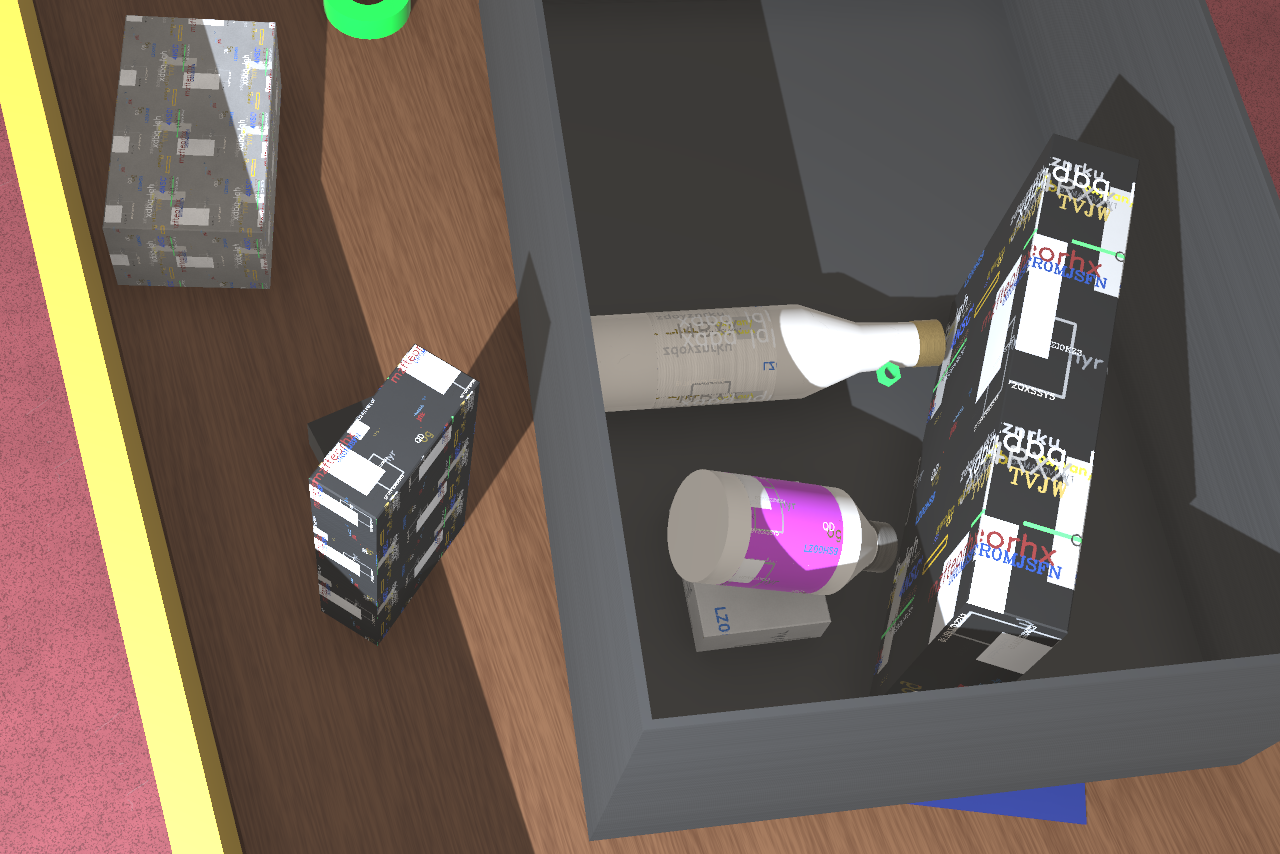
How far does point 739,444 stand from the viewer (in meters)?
1.05

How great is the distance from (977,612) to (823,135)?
0.46 meters

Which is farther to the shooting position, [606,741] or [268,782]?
[268,782]

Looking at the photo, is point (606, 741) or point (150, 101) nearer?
point (606, 741)

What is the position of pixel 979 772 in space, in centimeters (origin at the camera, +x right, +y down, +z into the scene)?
(18.8, 19.1, 91.3)

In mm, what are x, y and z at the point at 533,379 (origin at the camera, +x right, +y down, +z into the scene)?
(-66, -30, 1026)

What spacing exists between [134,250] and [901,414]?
494 millimetres

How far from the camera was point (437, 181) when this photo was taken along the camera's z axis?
111.1cm

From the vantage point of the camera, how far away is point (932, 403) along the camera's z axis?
1.07m

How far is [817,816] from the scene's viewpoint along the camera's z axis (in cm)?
95.2

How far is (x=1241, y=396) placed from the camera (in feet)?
3.16

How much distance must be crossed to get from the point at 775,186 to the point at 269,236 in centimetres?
34.6

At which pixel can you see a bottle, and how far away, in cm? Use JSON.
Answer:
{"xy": [773, 534], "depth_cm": 90.6}

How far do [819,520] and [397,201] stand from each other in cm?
37.5

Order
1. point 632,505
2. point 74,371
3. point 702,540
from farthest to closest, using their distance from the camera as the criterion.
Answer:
point 632,505, point 702,540, point 74,371

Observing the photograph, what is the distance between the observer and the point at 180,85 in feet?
3.40

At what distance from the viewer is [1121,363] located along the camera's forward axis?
1103 mm

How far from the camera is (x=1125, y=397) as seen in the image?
110.1 cm
